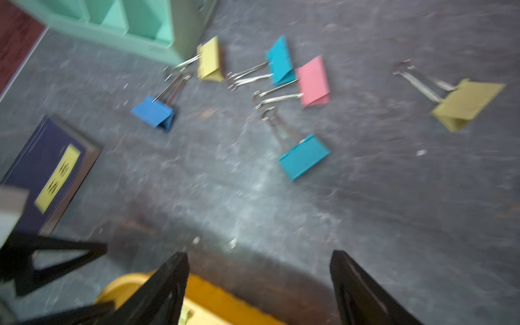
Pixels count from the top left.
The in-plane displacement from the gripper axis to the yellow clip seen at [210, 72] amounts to 68 mm to the left and 76 mm up.
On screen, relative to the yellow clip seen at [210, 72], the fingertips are lower.
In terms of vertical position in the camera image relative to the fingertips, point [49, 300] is further down.
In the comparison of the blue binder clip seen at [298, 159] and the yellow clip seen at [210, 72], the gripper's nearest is the blue binder clip.
